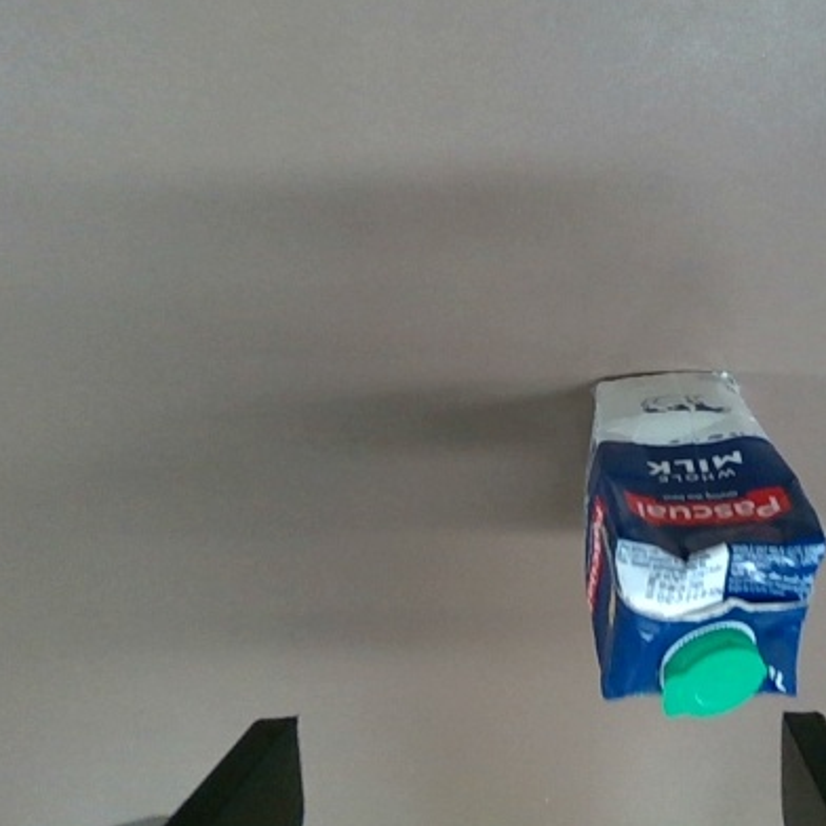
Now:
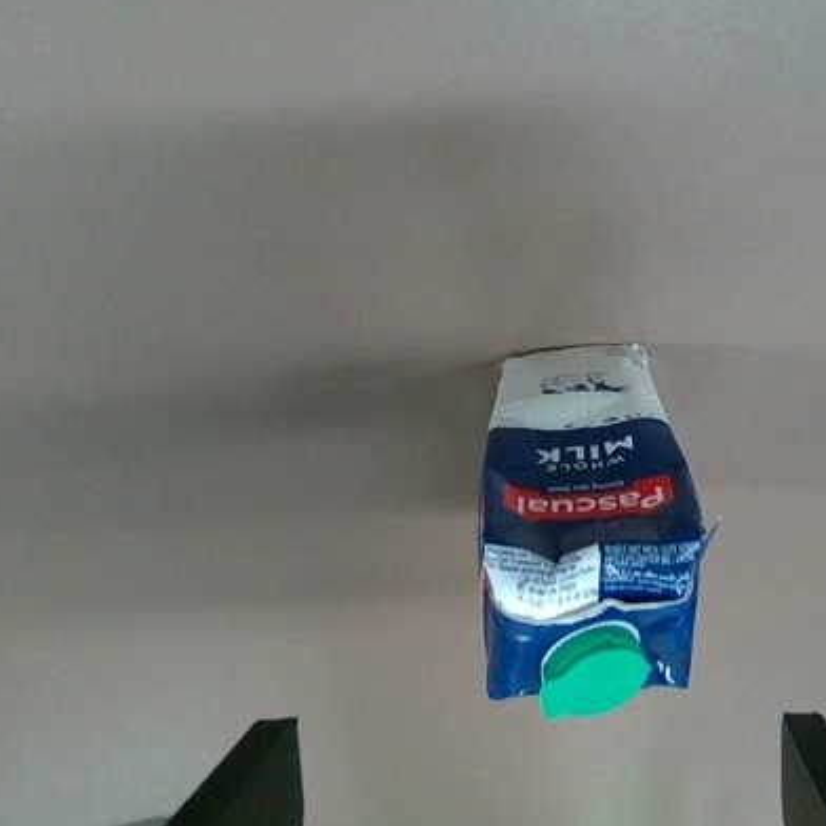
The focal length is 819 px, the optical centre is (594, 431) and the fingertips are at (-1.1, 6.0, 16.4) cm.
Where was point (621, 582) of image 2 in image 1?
[745, 583]
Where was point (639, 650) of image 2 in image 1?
[757, 652]
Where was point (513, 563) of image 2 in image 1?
[644, 559]
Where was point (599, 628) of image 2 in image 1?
[719, 629]
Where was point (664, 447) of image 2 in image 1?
[772, 462]
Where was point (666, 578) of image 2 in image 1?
[790, 580]
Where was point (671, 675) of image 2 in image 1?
[782, 682]
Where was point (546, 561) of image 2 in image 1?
[676, 558]
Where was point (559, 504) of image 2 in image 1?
[676, 511]
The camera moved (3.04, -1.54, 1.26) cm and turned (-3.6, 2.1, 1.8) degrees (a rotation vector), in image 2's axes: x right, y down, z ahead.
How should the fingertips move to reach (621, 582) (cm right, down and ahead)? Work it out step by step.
In image 1: (745, 583)
Lens distortion: small
With the camera's turn undone = (745, 583) rotated by (3.6, -2.1, -1.8) degrees = (717, 525)
Parallax in x = 717 - 621 = 96 px
Pixels from centre = 717 - 594 = 123 px
Depth = (focal length × move right - pixels from centre × move ahead) / parallax = (819 × 3.04 - 123 × 1.26) / 96 = (2489.76 - 154.98) / 96 = 2334.78 / 96 = 24.3 cm
Right of the camera = (x - centre x) × depth / focal length = (621 - 594) × 24.3 / 819 = 0.8 cm
Down from the camera = (y - centre y) × depth / focal length = (582 - 431) × 24.3 / 819 = 4.5 cm
From the fingertips = (right, down, depth) - fingertips = (0.8, 4.5, 24.3) - (-1.1, 6.0, 16.4) = (1.9, -1.5, 7.9) cm
Between the fingers? no
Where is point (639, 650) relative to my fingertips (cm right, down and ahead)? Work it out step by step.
In image 1: (757, 652)
Lens distortion: small
With the camera's turn undone = (757, 652) rotated by (3.6, -2.1, -1.8) degrees = (730, 592)
Parallax in x = 730 - 639 = 91 px
Pixels from centre = 730 - 594 = 136 px
Depth = (focal length × move right - pixels from centre × move ahead) / parallax = (819 × 3.04 - 136 × 1.26) / 91 = (2489.76 - 171.36) / 91 = 2318.4 / 91 = 25.5 cm
Right of the camera = (x - centre x) × depth / focal length = (639 - 594) × 25.5 / 819 = 1.4 cm
Down from the camera = (y - centre y) × depth / focal length = (650 - 431) × 25.5 / 819 = 6.8 cm
From the fingertips = (right, down, depth) - fingertips = (1.4, 6.8, 25.5) - (-1.1, 6.0, 16.4) = (2.5, 0.8, 9.1) cm
Between the fingers? no
